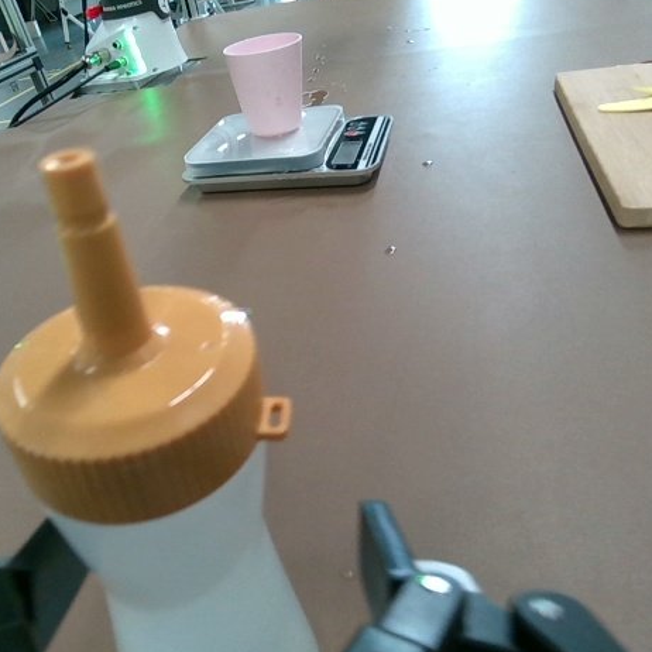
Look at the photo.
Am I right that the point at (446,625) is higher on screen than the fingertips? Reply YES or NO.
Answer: NO.
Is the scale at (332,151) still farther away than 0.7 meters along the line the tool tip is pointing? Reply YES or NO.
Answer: NO
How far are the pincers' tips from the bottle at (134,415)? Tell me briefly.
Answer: The bottle at (134,415) lies roughly 0.087 meters from the fingertips.
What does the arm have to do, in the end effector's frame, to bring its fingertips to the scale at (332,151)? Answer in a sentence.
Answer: It's 0.082 meters to the right, 0.182 meters up and 0.401 meters forward in the gripper's frame.
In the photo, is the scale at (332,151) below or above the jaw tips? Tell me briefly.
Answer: The scale at (332,151) appears above the jaw tips in the photo.
